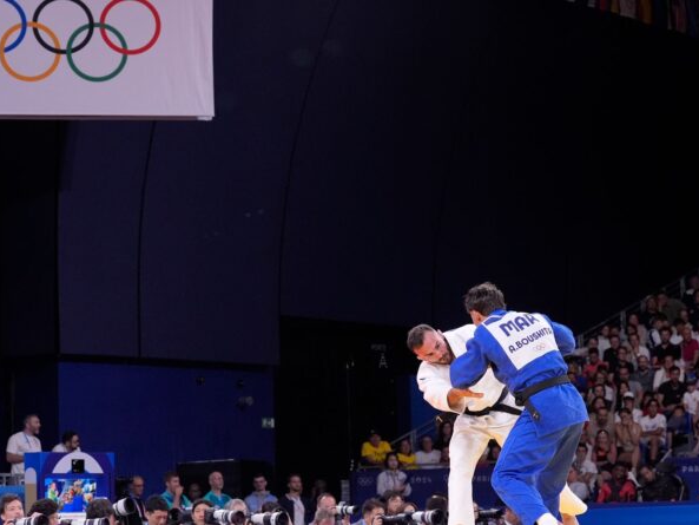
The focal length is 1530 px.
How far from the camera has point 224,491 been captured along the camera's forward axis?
22.3 m

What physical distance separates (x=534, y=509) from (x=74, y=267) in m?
14.3

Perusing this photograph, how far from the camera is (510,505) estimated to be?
35.4 ft

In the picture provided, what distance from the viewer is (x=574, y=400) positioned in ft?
36.2

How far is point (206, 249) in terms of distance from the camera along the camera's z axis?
2540 cm

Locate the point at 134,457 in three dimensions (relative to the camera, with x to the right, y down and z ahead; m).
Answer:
(-3.45, 3.13, 24.59)

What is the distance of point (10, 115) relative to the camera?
1955 centimetres

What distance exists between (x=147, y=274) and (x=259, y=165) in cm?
273

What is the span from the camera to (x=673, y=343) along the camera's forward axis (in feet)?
86.6

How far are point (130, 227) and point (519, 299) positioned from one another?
9447 mm

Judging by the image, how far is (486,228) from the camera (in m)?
29.9

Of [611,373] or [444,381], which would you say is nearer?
[444,381]

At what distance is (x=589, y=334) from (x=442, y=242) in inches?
164

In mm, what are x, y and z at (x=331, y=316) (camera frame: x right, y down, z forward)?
(-318, 976, 27517)

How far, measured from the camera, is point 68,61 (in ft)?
65.3

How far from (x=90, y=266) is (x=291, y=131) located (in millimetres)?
4351

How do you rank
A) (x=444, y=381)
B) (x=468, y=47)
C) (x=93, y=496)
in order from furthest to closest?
(x=468, y=47), (x=93, y=496), (x=444, y=381)

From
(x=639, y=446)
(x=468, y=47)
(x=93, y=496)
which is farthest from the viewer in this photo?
(x=468, y=47)

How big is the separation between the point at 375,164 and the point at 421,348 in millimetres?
15943

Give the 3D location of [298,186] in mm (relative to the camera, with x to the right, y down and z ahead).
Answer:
(-876, -1304, 26410)

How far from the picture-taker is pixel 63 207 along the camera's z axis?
76.5 feet

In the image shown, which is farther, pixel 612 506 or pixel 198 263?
pixel 198 263
